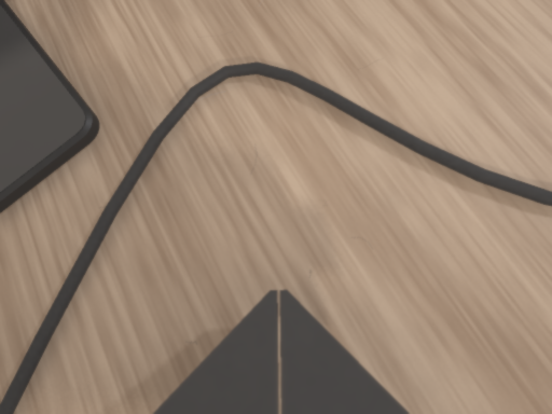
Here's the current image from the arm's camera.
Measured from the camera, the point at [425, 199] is 12 cm away.
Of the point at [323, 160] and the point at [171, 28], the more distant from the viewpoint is the point at [171, 28].
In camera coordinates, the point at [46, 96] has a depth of 14 cm.
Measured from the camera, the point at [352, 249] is 12 cm away.
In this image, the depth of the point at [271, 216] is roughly 12 cm.
